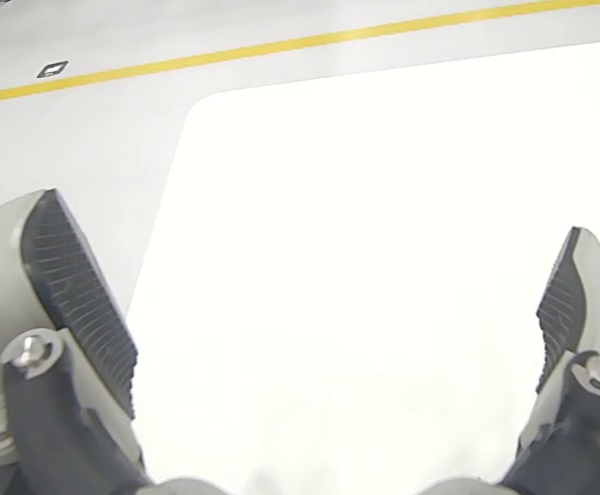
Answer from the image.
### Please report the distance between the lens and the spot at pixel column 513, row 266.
0.274 metres, roughly.

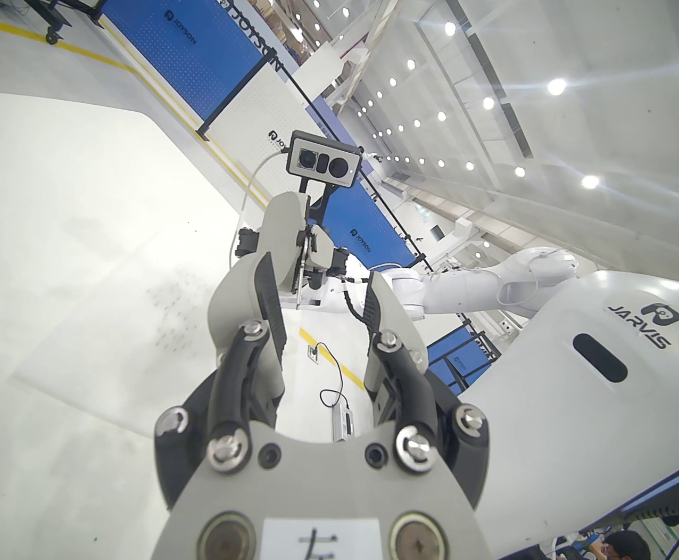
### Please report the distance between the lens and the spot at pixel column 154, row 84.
2.372 metres, roughly.

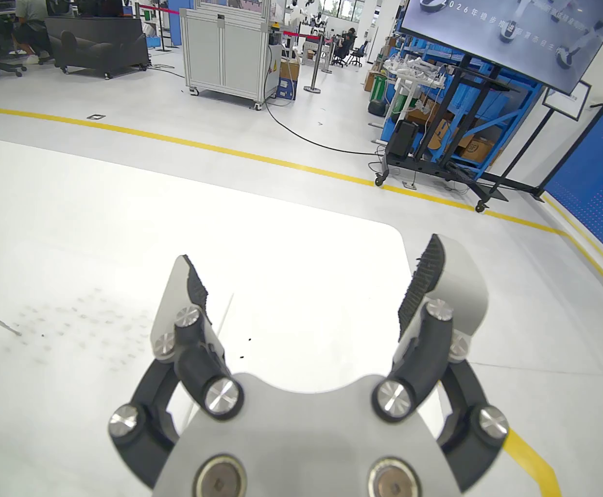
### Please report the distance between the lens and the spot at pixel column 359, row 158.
2.253 metres, roughly.

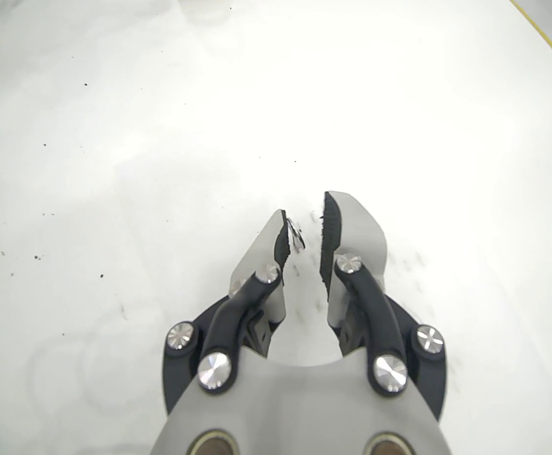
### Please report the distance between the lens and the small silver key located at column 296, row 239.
0.153 metres, roughly.

